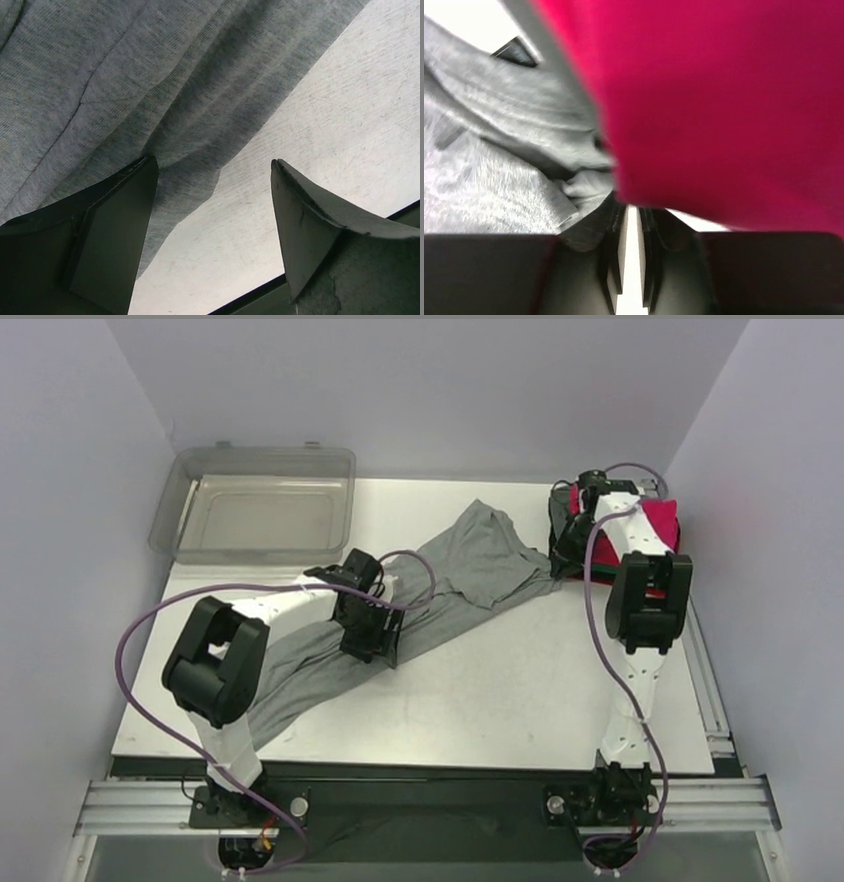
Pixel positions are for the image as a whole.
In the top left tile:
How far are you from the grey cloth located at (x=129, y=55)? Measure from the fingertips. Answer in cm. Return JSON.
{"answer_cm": 6.4}
